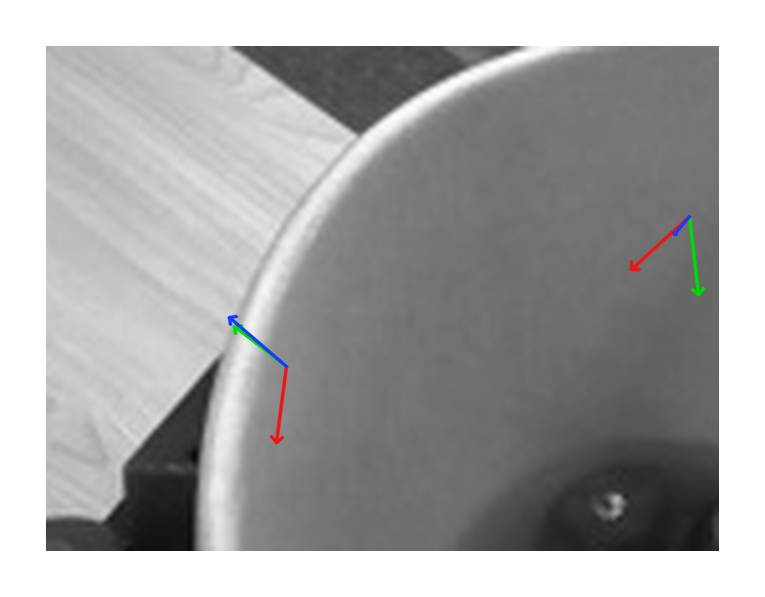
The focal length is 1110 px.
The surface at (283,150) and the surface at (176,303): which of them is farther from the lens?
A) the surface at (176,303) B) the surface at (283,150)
B
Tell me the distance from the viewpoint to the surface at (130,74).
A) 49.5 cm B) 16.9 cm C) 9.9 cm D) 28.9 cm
A
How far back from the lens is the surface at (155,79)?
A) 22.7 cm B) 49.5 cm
B
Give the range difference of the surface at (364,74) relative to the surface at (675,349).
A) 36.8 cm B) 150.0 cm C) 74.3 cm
B
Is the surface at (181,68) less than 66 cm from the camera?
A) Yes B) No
A
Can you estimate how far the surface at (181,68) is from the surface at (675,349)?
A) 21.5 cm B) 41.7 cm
B
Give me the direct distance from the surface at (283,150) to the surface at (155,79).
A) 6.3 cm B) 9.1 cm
A
